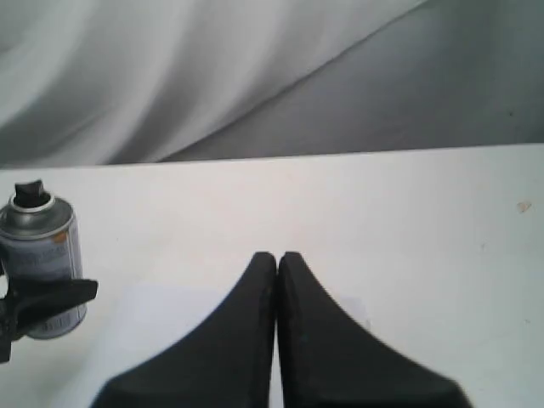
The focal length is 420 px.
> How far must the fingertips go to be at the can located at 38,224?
27.5 cm
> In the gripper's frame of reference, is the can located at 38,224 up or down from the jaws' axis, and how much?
down 6.7 cm
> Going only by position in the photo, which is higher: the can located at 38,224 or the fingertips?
the can located at 38,224
